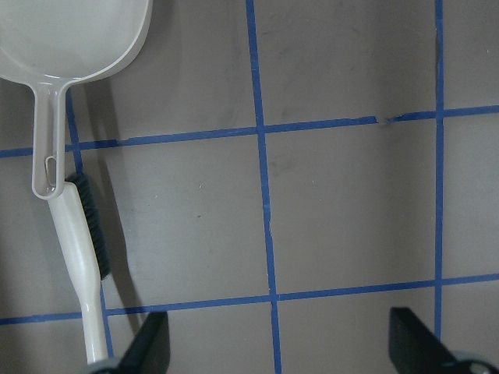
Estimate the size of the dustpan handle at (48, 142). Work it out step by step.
Actual size ≈ 13.3 cm
Opposite edges: (47, 199), (50, 85)
Apparent size = sqrt((50 - 47)^2 + (199 - 85)^2) = 114 px
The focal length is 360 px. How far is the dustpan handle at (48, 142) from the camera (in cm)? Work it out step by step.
Distance from the camera = focal length * actual size / apparent size = 360 * 13.3 / 114 = 42.0 cm
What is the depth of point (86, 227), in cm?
44.7
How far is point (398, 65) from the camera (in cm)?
46.9
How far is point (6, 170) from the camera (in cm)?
48.4
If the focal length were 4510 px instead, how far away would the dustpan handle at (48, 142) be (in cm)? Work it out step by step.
Distance from the camera = focal length * actual size / apparent size = 4510 * 13.3 / 114 = 526.2 cm
